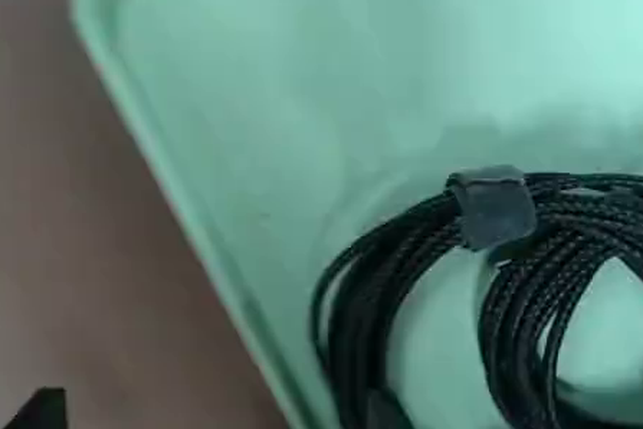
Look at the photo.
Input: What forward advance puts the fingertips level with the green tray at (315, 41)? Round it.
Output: 0.07m
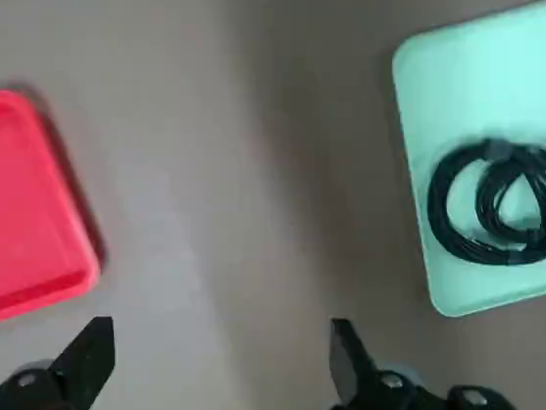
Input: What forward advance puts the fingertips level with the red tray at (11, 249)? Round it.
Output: 0.32m
